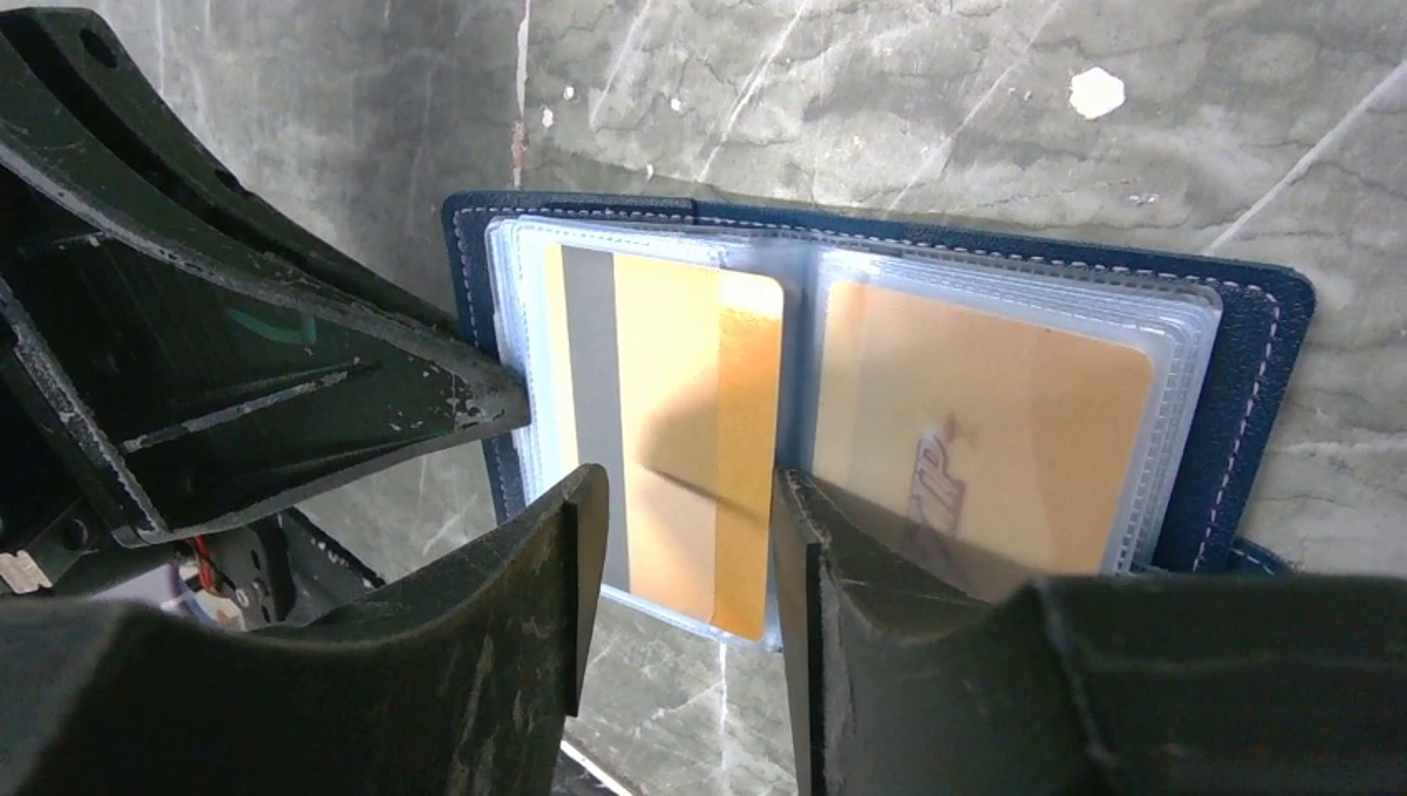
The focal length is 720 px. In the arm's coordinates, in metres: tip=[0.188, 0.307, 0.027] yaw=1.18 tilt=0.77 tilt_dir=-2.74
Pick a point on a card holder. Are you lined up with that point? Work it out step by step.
Card holder: at (1263, 291)
Going straight down, the gripper lands at: (701, 476)
Error right in the image ≈ 0.087 m
Error up in the image ≈ 0.048 m
Image right, in the arm's axes = (cos(yaw), sin(yaw)) = (cos(1.18), sin(1.18)) = (0.381, 0.925)
Image up, in the arm's axes = (-sin(yaw), cos(yaw)) = (-0.925, 0.381)
Move = error right × image right + error up × image up = 0.087 × (0.381, 0.925) + 0.048 × (-0.925, 0.381) = (-0.011, 0.099) m
Target = tip + move = (0.188, 0.307) + (-0.011, 0.099) = (0.177, 0.406) m
Distance to move = √((-0.011)² + 0.099²) = 0.100 m
Lined up (within 0.02 m)? 0.100 ≥ 0.02, so no
